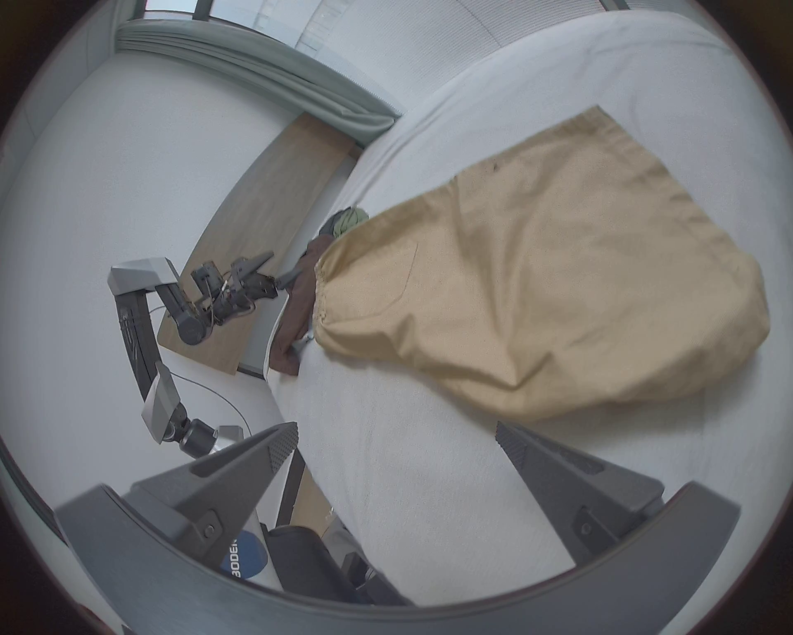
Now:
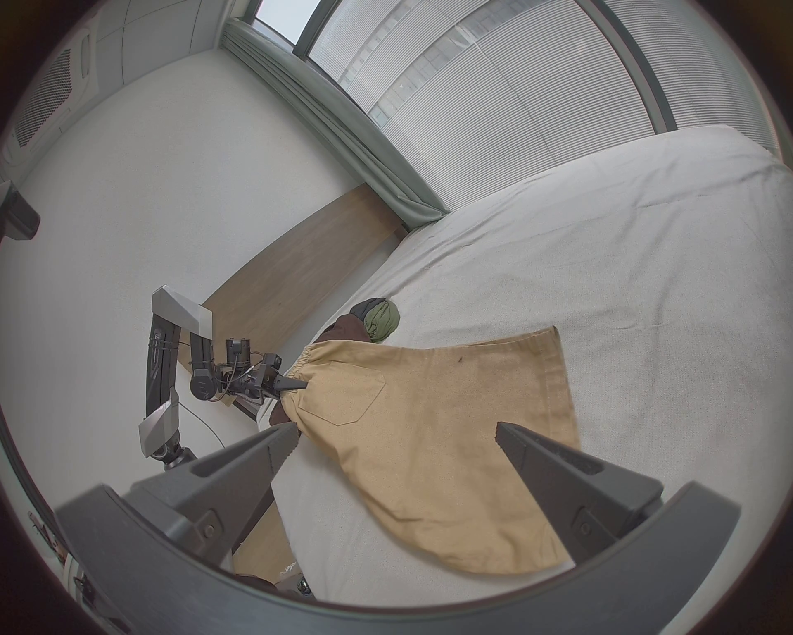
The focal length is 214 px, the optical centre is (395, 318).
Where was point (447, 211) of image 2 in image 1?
[399, 115]
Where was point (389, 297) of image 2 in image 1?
[356, 204]
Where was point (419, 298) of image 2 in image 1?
[384, 191]
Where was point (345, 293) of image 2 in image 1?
[314, 226]
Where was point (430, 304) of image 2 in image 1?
[396, 188]
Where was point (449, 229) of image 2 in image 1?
[404, 128]
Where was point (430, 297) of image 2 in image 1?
[394, 183]
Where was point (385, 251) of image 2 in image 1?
[344, 173]
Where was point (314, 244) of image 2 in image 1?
[267, 187]
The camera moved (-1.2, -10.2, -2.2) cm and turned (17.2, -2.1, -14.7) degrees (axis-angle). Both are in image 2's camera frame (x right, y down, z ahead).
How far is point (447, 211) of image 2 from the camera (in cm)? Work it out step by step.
In image 1: (399, 115)
Lens distortion: too large to triangulate
Depth ≈ 122.7 cm
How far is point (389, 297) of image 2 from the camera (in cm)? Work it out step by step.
In image 1: (356, 204)
Lens distortion: too large to triangulate
Depth ≈ 73.1 cm
